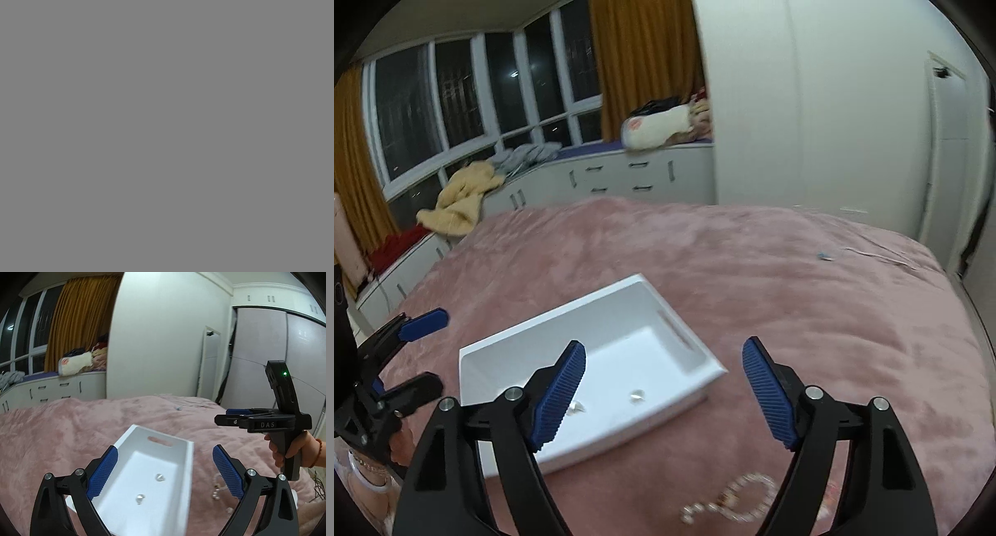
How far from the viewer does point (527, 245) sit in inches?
22.39

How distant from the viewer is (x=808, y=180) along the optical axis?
99.5 cm

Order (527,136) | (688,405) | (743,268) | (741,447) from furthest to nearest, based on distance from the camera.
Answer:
(527,136), (743,268), (688,405), (741,447)

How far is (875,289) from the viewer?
36.2 cm

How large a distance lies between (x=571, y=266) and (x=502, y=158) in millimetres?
2000

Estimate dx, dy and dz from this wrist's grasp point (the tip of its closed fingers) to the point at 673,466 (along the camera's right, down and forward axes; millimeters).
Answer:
(9, 185, 102)

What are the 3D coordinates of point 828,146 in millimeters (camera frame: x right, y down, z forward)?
(735, -576, 863)

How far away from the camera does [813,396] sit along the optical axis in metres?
0.07

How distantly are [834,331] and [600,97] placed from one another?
2390 mm

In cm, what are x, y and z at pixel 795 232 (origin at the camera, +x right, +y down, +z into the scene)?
(30.4, -9.8, 53.4)

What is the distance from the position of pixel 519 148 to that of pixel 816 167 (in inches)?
87.28

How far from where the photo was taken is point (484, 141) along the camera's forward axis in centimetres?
167.2

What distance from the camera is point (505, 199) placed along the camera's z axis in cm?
150.4

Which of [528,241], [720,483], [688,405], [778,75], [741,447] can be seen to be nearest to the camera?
[720,483]

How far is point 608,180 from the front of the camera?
1.68m

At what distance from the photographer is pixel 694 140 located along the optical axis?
1.36 metres

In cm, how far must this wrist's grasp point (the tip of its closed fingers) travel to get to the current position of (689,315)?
28.6

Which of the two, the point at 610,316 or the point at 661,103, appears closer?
the point at 610,316

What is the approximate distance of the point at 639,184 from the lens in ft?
5.35

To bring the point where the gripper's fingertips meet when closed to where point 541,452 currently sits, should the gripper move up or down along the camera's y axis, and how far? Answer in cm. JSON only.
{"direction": "down", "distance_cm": 12.6}

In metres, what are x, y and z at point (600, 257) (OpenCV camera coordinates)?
(-0.142, -0.038, 0.549)

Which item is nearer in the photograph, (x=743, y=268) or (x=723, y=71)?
(x=743, y=268)

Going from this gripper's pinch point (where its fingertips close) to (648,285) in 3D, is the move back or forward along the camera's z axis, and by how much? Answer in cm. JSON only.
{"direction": "forward", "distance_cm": 21.2}

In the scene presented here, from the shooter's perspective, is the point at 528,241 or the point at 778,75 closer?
the point at 528,241

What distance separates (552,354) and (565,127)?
8.490ft

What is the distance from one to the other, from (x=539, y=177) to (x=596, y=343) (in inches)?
75.15

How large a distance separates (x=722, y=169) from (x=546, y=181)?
1.49 metres
